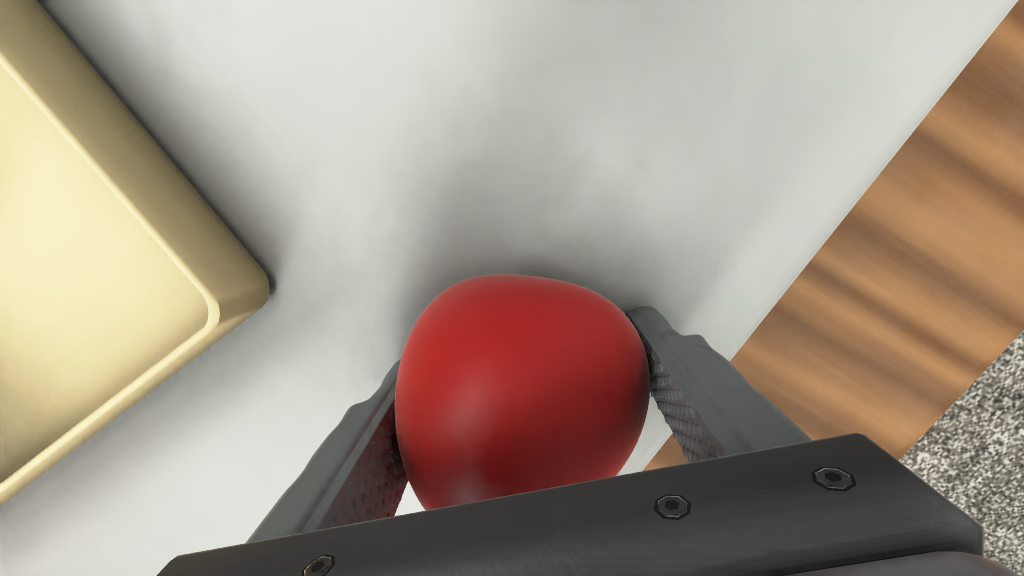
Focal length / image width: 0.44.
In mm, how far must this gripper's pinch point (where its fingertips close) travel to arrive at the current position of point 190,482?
158

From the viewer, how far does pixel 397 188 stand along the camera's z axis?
0.556 ft

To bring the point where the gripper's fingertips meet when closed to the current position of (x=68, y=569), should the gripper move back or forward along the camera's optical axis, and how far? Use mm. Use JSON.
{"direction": "forward", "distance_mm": 33}

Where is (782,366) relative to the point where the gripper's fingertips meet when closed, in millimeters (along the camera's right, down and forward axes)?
(193, 30, 160)

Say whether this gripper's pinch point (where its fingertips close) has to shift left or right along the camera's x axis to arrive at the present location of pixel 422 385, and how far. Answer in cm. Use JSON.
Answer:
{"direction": "left", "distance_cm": 2.9}

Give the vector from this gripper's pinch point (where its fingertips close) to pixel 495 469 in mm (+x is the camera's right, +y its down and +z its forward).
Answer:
(-10, 13, -76)

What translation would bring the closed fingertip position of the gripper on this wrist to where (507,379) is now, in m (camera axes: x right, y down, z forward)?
(-0.007, -0.007, -0.075)

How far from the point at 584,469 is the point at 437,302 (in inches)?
2.41

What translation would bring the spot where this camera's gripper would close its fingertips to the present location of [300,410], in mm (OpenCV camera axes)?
(-94, 22, 9)

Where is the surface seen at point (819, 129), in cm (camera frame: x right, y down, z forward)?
(10.5, -5.4, 15.9)

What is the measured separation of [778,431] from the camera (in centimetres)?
8.8

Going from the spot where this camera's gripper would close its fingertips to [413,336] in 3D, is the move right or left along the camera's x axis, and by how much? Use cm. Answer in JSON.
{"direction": "left", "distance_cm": 3.5}

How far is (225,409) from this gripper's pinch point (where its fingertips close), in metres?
0.128

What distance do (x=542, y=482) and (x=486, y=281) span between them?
0.184ft

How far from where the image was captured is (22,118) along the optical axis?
166 millimetres

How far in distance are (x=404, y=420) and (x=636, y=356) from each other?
0.215 ft

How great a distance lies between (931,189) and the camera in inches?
12.19

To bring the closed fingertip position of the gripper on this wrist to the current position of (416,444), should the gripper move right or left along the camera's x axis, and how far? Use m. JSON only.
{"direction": "left", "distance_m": 0.030}

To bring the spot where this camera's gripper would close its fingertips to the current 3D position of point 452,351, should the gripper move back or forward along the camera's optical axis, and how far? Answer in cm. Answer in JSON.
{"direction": "back", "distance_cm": 6.9}

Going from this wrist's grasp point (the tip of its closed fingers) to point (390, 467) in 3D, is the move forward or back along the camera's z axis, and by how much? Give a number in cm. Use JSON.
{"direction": "back", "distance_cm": 5.2}
